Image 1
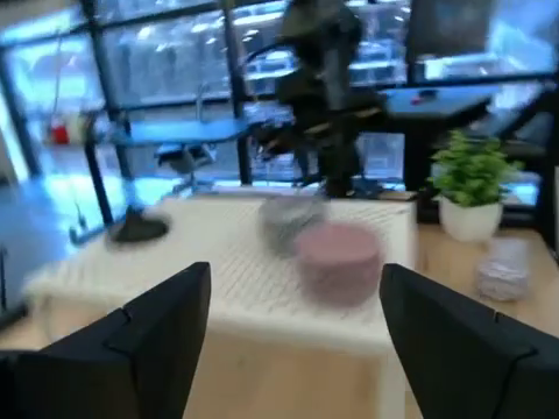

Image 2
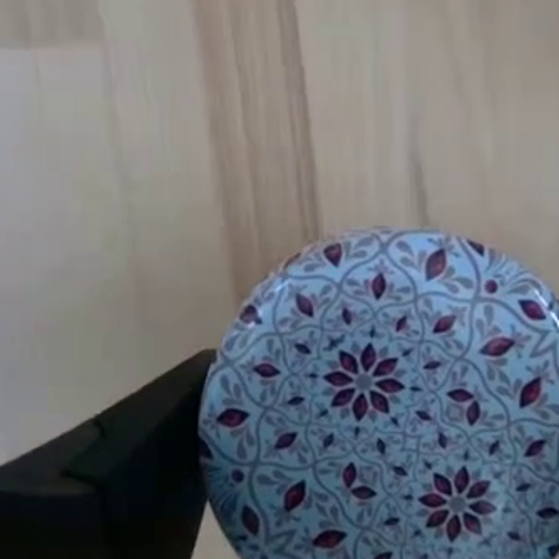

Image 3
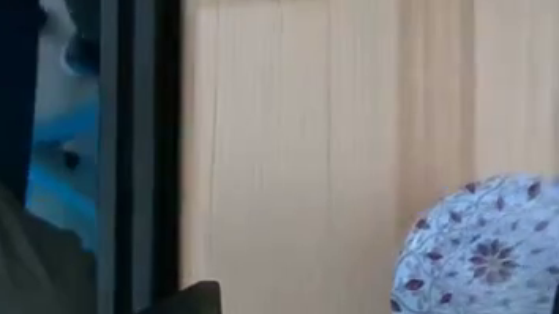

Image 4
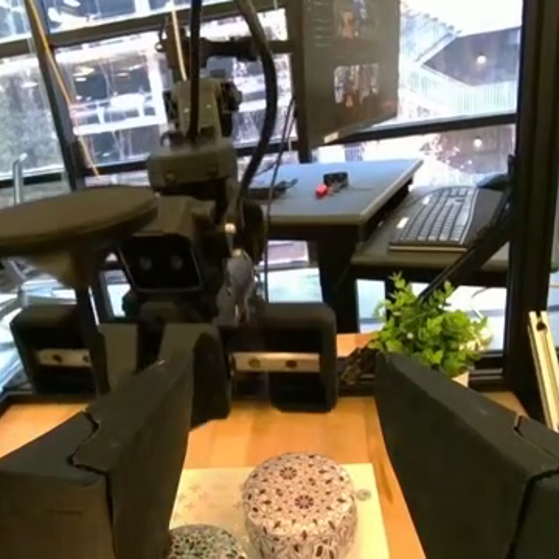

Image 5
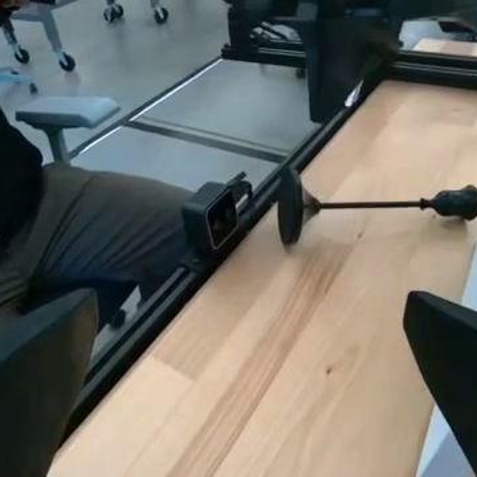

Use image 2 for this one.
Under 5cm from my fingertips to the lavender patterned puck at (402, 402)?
Yes.
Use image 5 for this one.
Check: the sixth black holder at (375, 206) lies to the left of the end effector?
No.
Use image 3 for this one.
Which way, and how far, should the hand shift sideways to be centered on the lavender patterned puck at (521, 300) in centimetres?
Right: 3cm.
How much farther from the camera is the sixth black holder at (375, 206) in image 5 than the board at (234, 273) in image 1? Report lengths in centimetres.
8cm.
